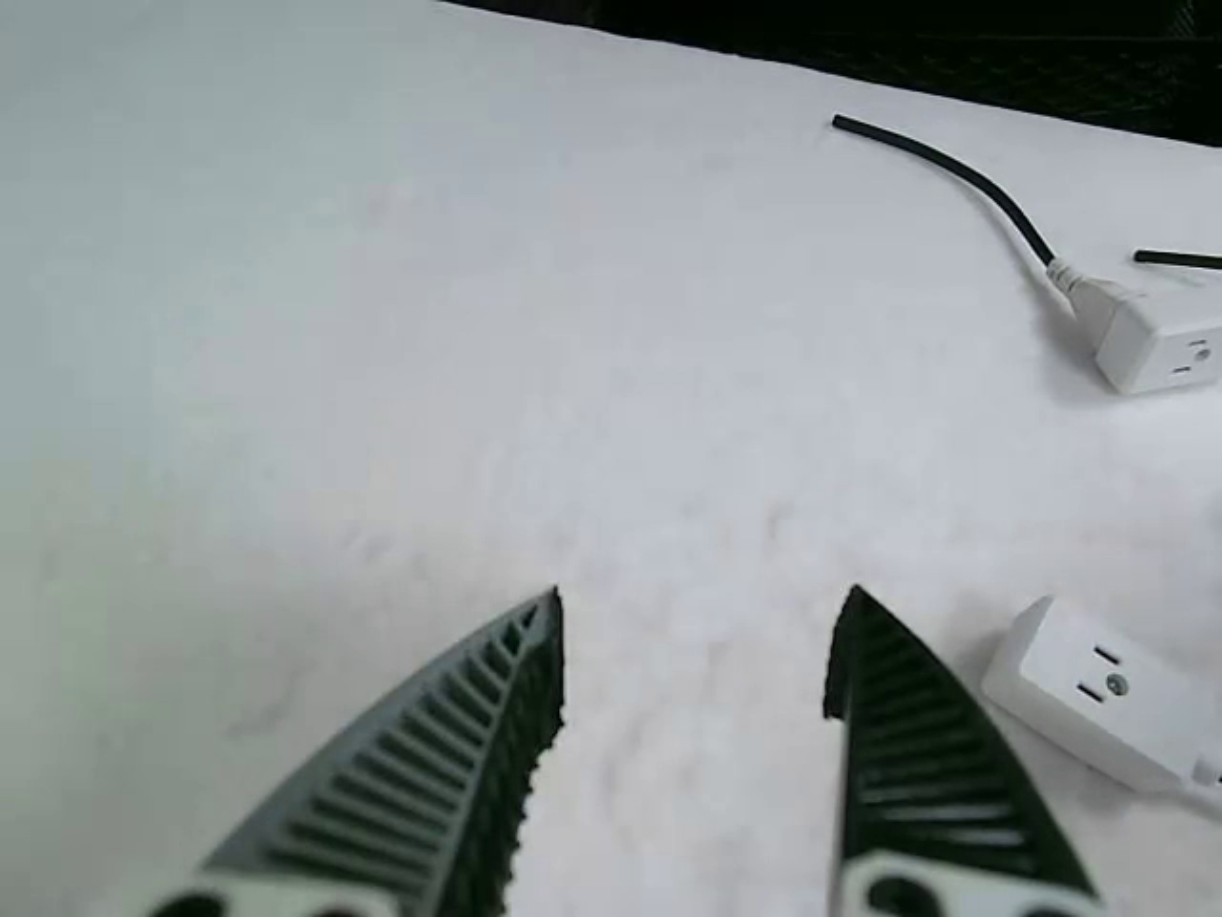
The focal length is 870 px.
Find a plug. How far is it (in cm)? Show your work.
Location: (1152, 342)
Endpoints: (1117, 391), (1141, 293)
Size in pixels = √((1141 − 1117)² + (391 − 293)²) = 101 px
Real size ≈ 3.0 cm
Distance = focal length × real size ÷ size in pixels = 870 × 3.0 ÷ 101 = 25.8 cm
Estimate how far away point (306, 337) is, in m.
0.269
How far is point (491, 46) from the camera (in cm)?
35.3
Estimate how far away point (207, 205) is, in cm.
29.8
